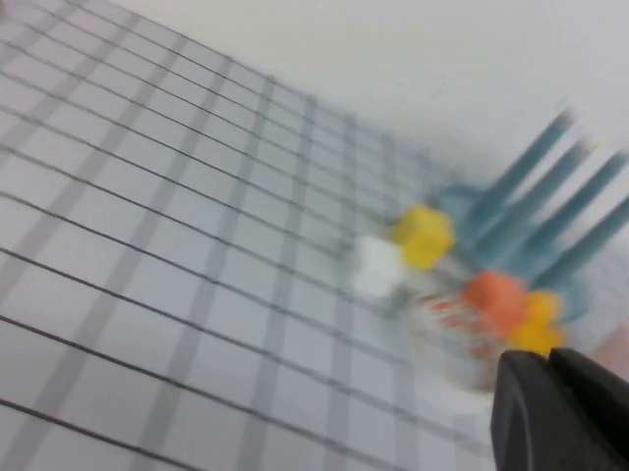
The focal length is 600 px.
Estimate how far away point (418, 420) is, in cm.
36.9
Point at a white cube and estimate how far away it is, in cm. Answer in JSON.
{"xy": [376, 267], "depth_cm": 41.9}
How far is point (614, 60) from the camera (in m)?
0.66
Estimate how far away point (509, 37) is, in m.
0.64
